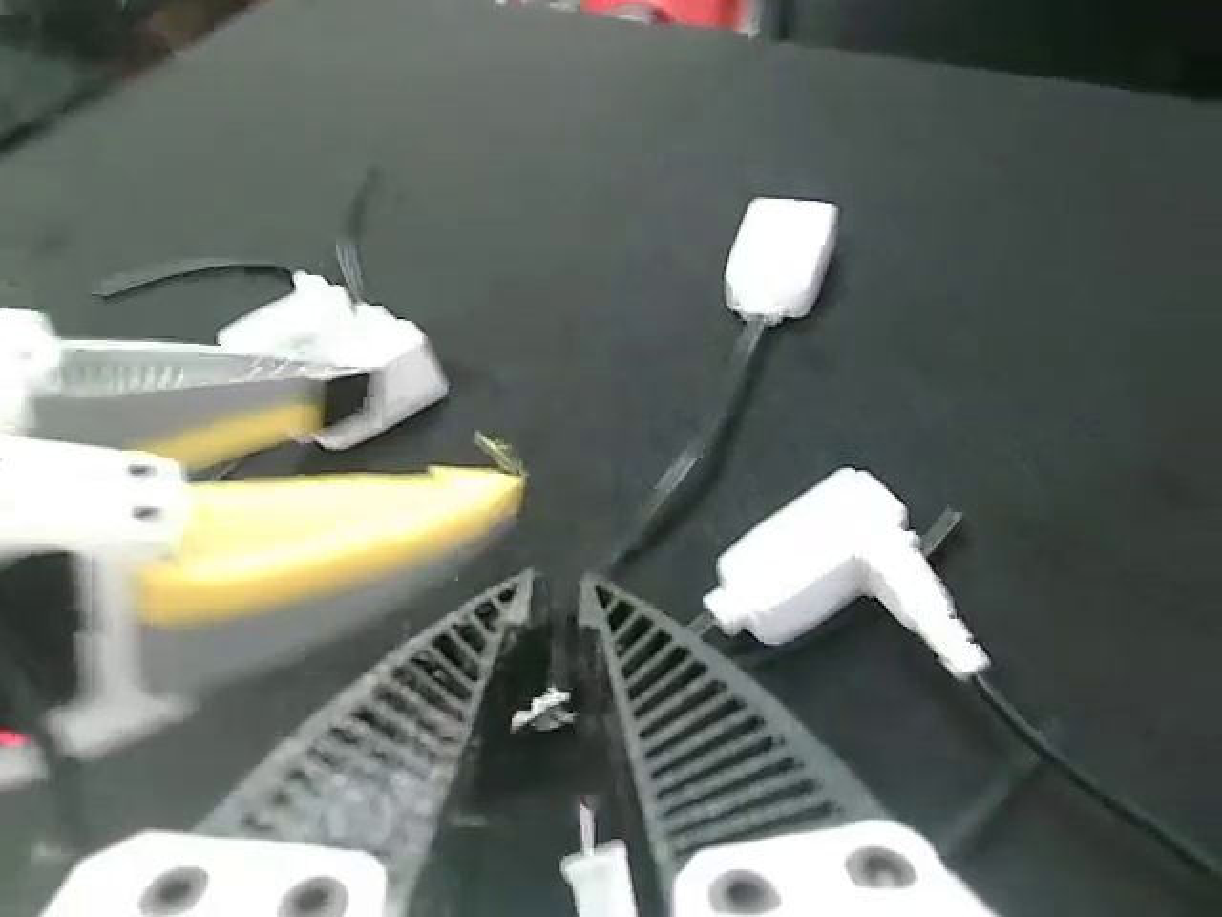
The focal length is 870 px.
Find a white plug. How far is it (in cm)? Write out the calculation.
Location: (783, 247)
Edge pixels: (732, 247), (825, 270)
Size in pixels = √((825 - 732)² + (270 - 247)²) = 96 px
Actual size ≈ 3.4 cm
Depth = focal length × actual size / size in pixels = 870 × 3.4 / 96 = 30.8 cm
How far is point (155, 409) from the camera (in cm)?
17.0
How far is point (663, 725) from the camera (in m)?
0.09
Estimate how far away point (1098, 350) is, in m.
0.28
